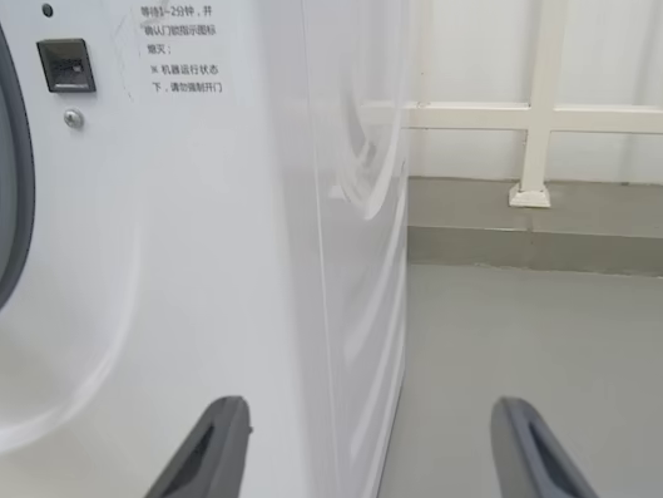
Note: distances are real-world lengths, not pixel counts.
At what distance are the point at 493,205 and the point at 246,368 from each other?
94.0 cm

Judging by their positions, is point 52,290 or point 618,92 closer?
point 52,290

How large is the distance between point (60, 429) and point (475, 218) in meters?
0.886

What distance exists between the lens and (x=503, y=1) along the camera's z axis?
3.662 feet

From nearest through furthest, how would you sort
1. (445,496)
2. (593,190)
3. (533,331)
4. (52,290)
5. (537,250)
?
(52,290), (445,496), (533,331), (537,250), (593,190)

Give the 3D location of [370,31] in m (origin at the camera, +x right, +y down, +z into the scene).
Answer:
(0.025, -0.137, 0.425)

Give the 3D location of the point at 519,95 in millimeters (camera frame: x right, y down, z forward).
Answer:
(338, -271, 1164)

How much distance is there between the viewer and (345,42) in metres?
0.363

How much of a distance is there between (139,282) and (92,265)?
0.034 metres

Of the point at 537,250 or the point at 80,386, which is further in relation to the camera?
the point at 537,250

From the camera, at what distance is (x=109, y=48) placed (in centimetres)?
27.6

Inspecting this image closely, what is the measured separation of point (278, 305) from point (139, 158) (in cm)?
8.8

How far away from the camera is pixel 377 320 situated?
52.8 centimetres

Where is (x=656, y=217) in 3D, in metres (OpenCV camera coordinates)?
(0.575, -0.056, 1.098)

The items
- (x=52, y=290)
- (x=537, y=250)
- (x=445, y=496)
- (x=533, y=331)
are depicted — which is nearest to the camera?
(x=52, y=290)

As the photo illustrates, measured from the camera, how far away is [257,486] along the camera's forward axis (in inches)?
13.66

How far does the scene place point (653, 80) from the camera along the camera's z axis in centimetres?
110.9

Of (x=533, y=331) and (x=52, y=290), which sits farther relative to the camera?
(x=533, y=331)

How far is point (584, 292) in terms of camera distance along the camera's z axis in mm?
1009

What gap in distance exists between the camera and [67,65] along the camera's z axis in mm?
284

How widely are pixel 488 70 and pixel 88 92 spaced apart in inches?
38.92

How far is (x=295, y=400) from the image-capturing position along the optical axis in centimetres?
31.3

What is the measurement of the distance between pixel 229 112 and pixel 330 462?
21.7cm
